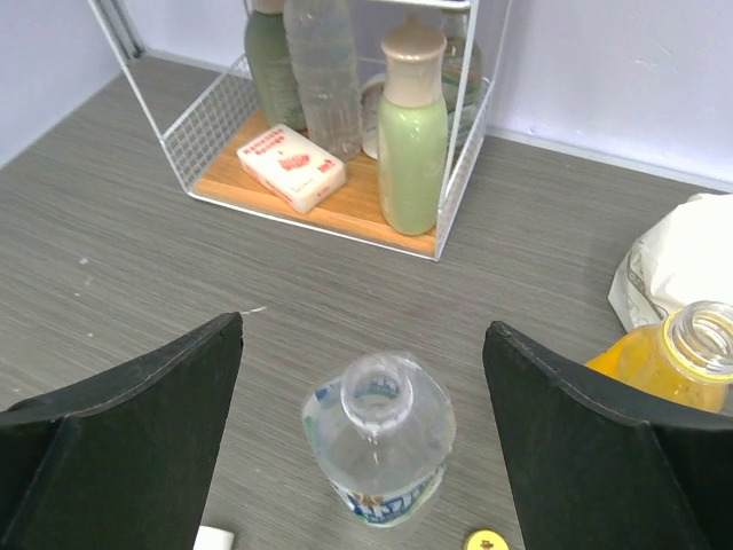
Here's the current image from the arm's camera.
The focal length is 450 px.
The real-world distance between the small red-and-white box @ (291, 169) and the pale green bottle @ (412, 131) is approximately 16.8 cm.
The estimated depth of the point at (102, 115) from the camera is 62.4 cm.
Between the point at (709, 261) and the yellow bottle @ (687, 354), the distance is 18.7 cm.
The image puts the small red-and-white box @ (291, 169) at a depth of 47.7 cm.
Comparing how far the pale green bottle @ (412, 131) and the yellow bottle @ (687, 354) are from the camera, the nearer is the yellow bottle.
